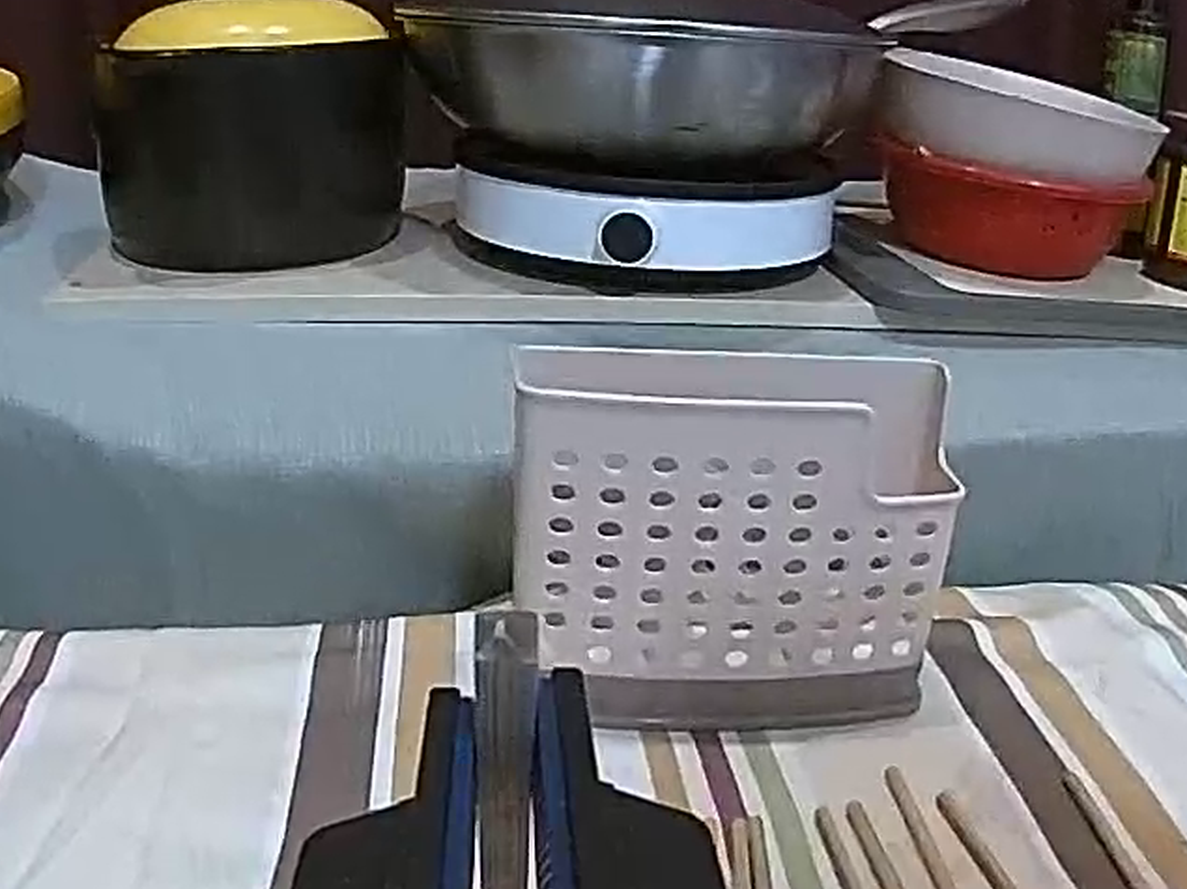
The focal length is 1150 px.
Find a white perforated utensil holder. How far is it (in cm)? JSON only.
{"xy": [729, 523], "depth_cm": 43.8}
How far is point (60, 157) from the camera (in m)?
1.03
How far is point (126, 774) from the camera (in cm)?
42.3
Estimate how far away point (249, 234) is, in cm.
70.3
